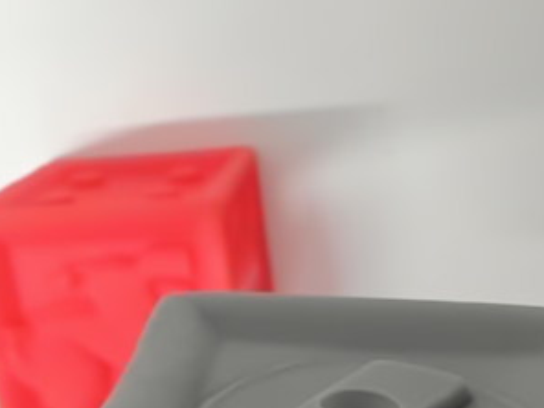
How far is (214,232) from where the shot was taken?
0.196 meters

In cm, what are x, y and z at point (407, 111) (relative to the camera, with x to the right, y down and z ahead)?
(3.4, -2.4, 23.7)

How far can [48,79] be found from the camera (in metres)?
0.247

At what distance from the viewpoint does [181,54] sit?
24.1 cm

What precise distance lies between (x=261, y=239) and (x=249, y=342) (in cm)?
13.9

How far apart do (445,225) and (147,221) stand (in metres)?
0.084

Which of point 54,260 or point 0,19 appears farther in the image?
point 0,19

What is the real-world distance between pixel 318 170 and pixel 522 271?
0.199 feet

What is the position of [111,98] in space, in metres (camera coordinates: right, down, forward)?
(-0.040, -0.027, 0.246)

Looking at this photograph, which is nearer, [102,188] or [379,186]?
[102,188]

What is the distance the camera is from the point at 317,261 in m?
0.249

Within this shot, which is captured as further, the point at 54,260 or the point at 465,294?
the point at 465,294

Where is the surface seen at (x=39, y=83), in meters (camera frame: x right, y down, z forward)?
(-0.058, -0.030, 0.247)

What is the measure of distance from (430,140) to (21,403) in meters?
0.116

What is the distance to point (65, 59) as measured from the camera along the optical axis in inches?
9.64

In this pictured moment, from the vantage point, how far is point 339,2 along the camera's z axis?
9.17 inches

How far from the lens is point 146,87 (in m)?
0.244

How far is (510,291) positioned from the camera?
0.244 meters

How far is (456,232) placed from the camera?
24.2 cm
